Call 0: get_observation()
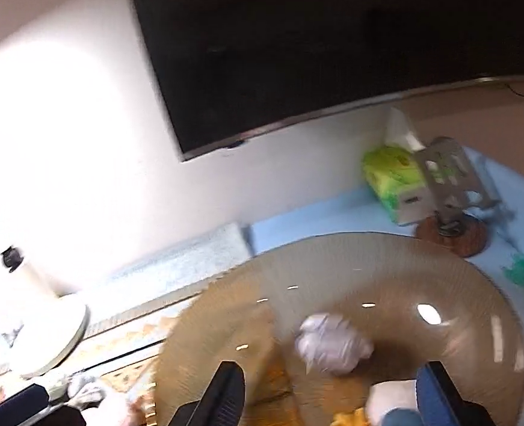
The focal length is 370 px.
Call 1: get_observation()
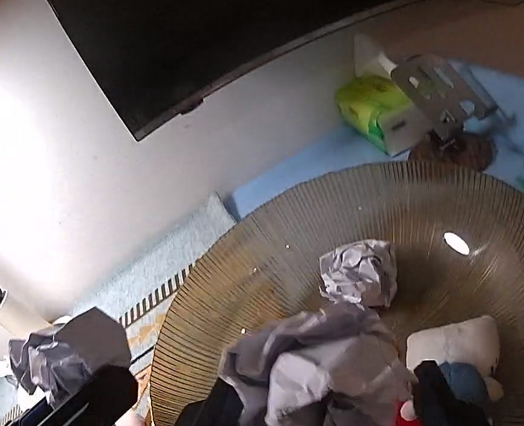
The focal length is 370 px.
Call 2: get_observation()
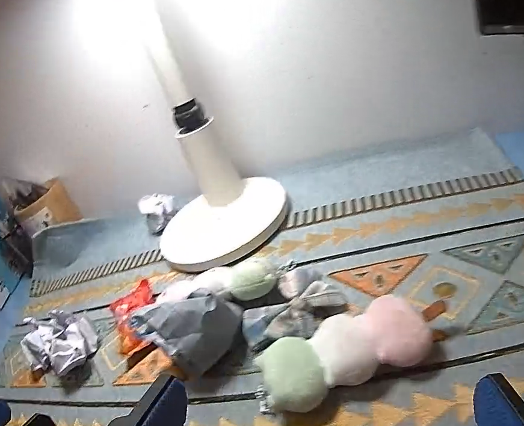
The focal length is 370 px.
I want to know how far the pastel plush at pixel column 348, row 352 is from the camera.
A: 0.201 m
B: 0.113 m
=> A
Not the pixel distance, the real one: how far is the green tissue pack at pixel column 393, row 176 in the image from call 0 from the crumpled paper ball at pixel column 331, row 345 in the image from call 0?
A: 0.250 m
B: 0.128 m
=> A
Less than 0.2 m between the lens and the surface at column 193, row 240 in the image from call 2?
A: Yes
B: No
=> B
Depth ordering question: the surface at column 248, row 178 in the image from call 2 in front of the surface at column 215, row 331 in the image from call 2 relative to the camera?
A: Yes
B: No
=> B
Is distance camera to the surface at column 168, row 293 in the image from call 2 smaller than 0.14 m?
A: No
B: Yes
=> A
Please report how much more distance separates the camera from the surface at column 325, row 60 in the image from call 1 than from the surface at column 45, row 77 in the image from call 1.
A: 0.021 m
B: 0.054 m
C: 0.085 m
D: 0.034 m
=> C
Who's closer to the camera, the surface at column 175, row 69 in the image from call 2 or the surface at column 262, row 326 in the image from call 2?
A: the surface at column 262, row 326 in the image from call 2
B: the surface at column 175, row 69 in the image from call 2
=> A
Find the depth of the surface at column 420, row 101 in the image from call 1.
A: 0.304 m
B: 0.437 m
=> A
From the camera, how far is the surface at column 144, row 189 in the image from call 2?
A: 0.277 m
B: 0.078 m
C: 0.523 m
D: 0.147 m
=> C
